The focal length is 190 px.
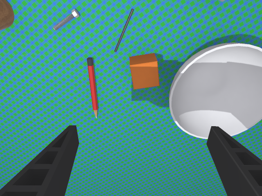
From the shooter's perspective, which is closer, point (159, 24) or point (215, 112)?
point (159, 24)

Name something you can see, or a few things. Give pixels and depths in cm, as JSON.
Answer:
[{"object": "bolt", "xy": [66, 19], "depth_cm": 26.4}, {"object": "bowl", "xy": [218, 90], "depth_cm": 32.7}, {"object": "block", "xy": [144, 71], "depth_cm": 27.1}, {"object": "pencil", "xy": [92, 84], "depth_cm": 31.3}]

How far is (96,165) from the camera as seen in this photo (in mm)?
419

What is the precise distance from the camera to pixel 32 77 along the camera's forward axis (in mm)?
314

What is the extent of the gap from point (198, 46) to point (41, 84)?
0.257 m

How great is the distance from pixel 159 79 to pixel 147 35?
76 mm

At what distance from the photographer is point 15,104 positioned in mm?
339

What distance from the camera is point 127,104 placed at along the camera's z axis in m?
0.343

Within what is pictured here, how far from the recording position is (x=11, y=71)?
308 mm

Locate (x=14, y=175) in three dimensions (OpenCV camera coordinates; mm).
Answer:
(-259, 171, 431)

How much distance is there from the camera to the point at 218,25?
0.914ft

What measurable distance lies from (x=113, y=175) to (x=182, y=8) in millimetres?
359

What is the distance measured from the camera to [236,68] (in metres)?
0.303

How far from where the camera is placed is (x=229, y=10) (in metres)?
0.269

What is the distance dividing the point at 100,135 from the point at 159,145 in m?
0.120

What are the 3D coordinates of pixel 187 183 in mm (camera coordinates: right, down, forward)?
(133, 201, 456)

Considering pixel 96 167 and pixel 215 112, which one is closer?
pixel 215 112

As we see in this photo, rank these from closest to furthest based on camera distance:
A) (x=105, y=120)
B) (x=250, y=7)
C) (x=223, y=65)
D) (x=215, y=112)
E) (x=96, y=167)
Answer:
(x=250, y=7), (x=223, y=65), (x=215, y=112), (x=105, y=120), (x=96, y=167)
